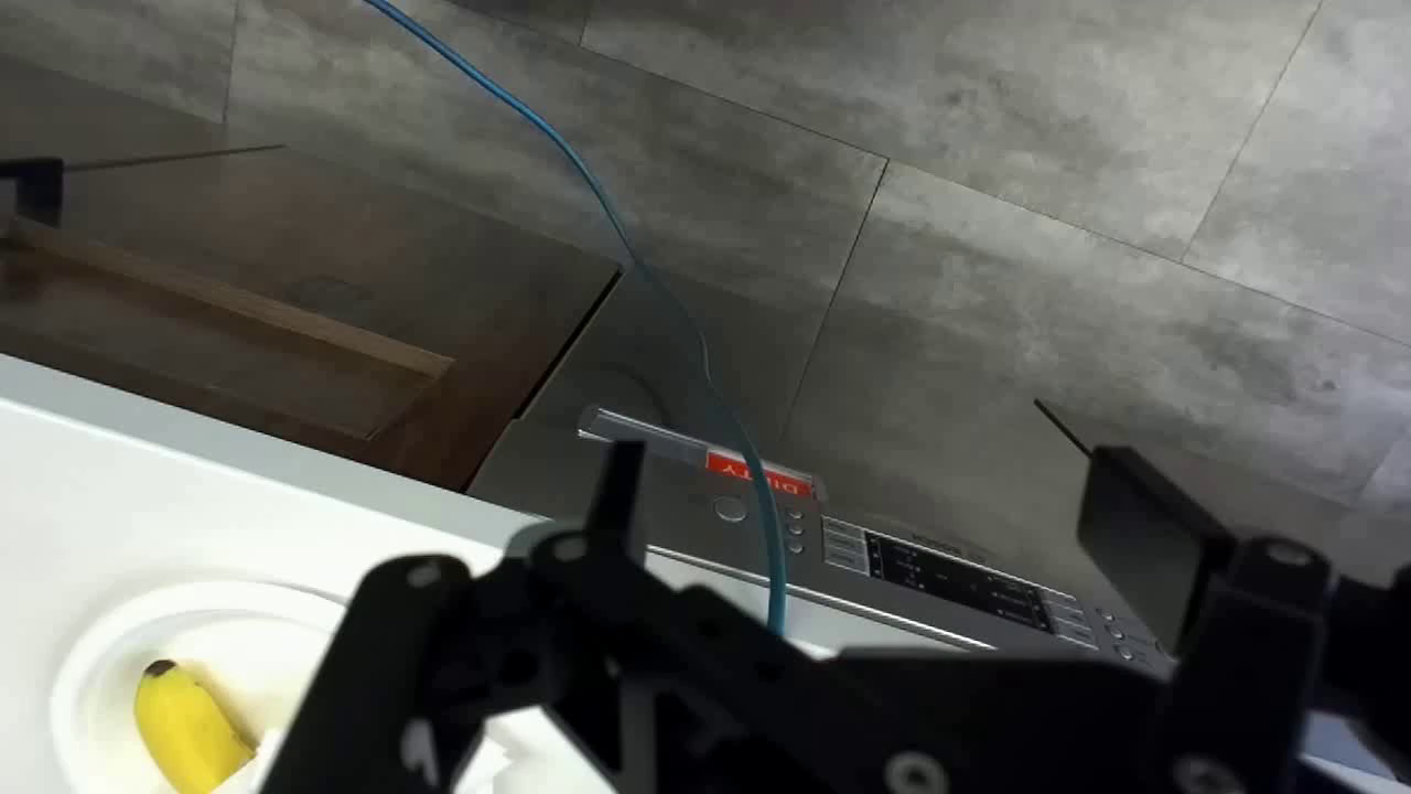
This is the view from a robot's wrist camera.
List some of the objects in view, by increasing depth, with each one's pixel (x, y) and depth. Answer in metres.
- yellow banana: [185, 732]; 0.397 m
- white plate: [258, 647]; 0.411 m
- brown wooden cabinet: [298, 299]; 0.645 m

